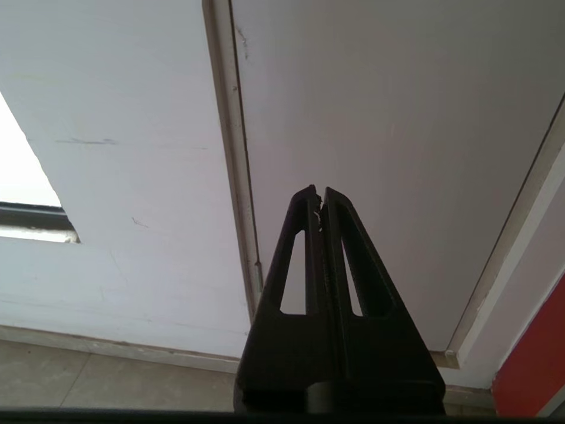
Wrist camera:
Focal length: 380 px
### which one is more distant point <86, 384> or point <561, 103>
point <86, 384>

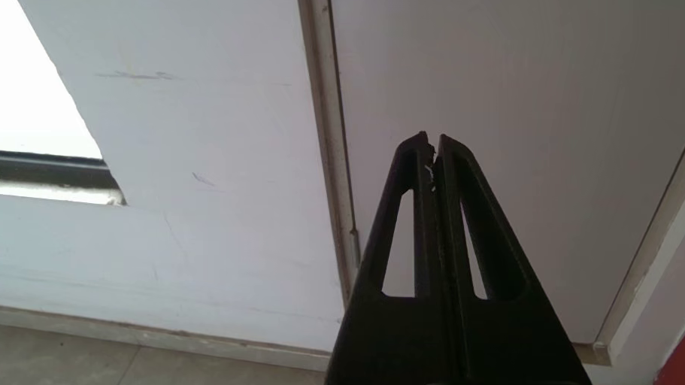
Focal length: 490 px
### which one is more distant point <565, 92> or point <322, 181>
point <322, 181>

